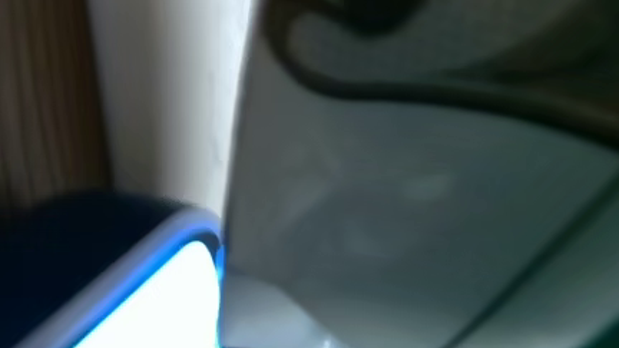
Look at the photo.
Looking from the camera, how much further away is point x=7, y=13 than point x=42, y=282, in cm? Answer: 3
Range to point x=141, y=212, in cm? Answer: 19
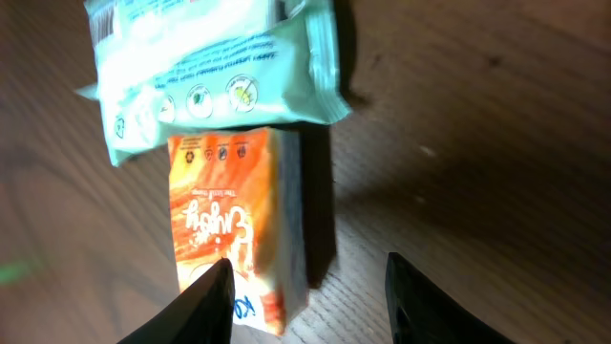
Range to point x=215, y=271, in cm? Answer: 8
